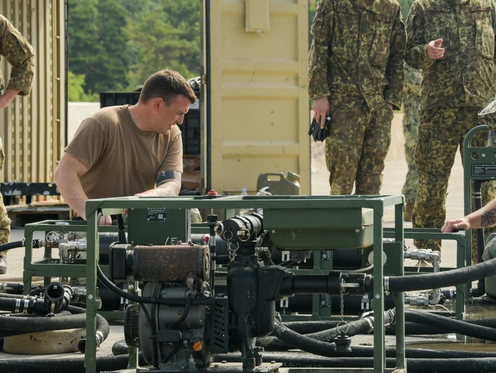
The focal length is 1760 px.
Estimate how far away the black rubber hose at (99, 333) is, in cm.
784.9
